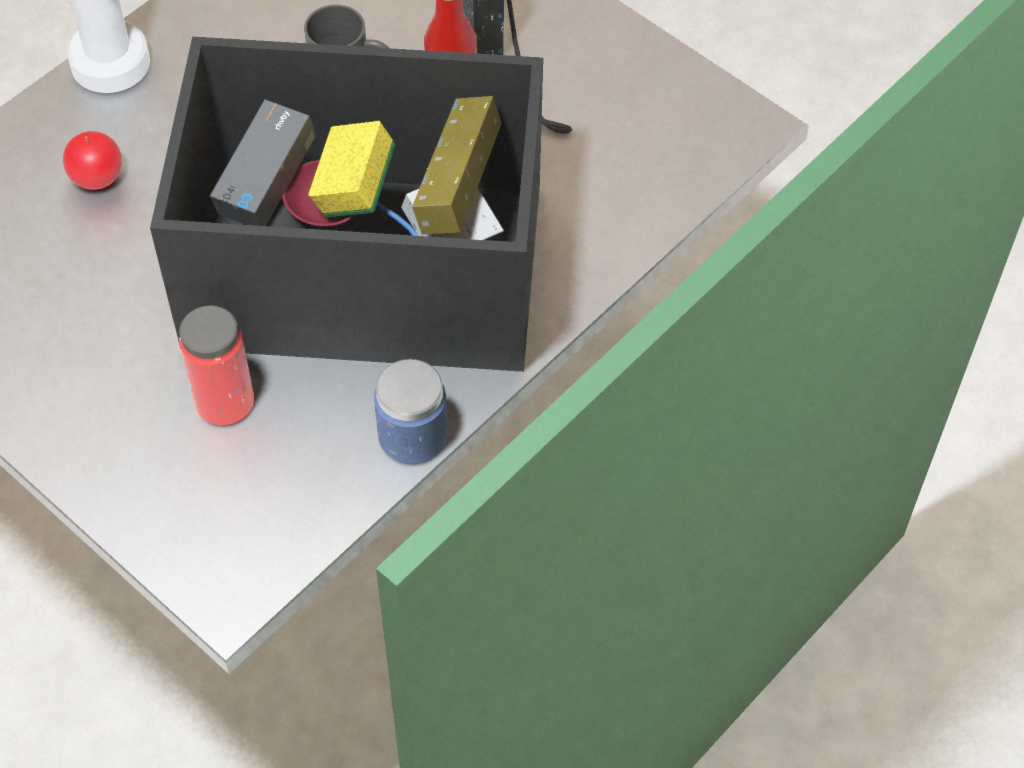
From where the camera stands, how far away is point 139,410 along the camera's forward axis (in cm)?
207.7

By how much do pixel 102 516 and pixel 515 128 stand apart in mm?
620

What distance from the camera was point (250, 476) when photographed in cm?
203.3

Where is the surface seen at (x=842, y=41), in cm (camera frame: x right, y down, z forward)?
(56.8, -58.9, 330.3)

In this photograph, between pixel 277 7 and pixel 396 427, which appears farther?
pixel 277 7

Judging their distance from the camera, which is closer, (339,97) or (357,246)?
(357,246)

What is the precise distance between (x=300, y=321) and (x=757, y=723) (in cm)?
96.2

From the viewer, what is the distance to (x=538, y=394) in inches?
114.68

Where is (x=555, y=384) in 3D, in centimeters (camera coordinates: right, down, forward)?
(6.6, 0.1, 292.3)

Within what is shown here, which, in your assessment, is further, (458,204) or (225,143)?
(225,143)

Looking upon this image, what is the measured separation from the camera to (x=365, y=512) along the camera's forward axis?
2011 millimetres

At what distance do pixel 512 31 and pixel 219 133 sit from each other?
1.335 ft

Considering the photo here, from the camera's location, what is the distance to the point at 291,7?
2396 millimetres

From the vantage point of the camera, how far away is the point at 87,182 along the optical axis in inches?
86.78

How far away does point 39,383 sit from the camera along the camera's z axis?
6.873 ft

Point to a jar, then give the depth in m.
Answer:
(410, 411), 1.960 m

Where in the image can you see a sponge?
[352,169]

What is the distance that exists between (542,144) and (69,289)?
57.5cm

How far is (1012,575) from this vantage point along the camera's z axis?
9.029 feet
